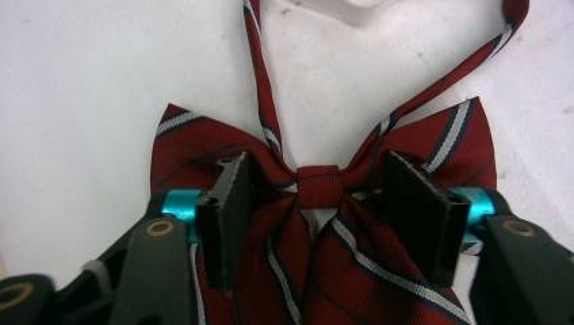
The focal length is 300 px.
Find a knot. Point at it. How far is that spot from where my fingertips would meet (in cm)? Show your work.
Where the fingertips would meet: at (310, 179), depth ≈ 11.2 cm
Knot: at (320, 179), depth ≈ 9.2 cm
Forward = object depth - fingertip depth = 9.2 - 11.2 = -2.0 cm
Right of the fingertips ≈ 0.1 cm
Down from the fingertips ≈ -0.1 cm
Distance = sqrt(forward^2 + right^2 + down^2) = sqrt((-2.0)^2 + 0.1^2 + (-0.1)^2) = 2.0 cm
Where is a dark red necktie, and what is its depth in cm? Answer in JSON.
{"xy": [345, 279], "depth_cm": 8.7}
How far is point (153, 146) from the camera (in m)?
0.104
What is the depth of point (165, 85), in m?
0.129
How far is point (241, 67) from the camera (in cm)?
12.9
